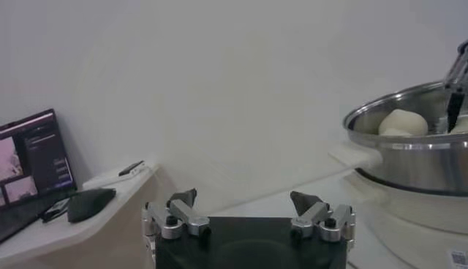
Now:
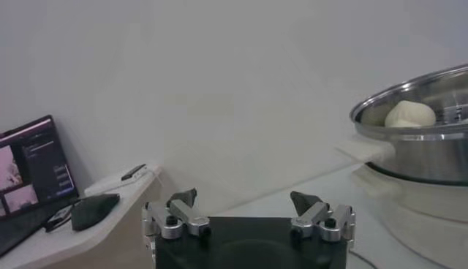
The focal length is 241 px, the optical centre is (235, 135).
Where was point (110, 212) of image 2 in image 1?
[105, 206]
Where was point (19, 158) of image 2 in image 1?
[20, 150]
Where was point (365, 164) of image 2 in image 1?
[355, 170]
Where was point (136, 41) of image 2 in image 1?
[139, 40]
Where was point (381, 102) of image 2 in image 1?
[374, 110]
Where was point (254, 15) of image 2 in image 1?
[255, 19]
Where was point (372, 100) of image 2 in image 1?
[366, 108]
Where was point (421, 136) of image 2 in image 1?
[410, 145]
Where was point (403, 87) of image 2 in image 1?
[397, 96]
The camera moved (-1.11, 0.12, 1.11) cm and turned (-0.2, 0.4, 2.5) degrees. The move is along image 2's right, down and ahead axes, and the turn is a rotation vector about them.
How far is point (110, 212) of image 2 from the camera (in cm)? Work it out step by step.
Same point in image 1: (105, 206)
Lens distortion: small
Corrected for the turn = (105, 206) rotated by (0.2, -0.4, -2.5) degrees = (106, 211)
Shift in x = 106 - 110 = -4 px, too small to triangulate
Estimated depth ≈ 47.1 cm
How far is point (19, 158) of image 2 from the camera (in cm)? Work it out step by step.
Same point in image 1: (20, 150)
Lens distortion: small
Corrected for the turn = (20, 150) rotated by (0.2, -0.4, -2.5) degrees = (18, 159)
Shift in x = 18 - 19 = -1 px, too small to triangulate
Estimated depth ≈ 68.7 cm
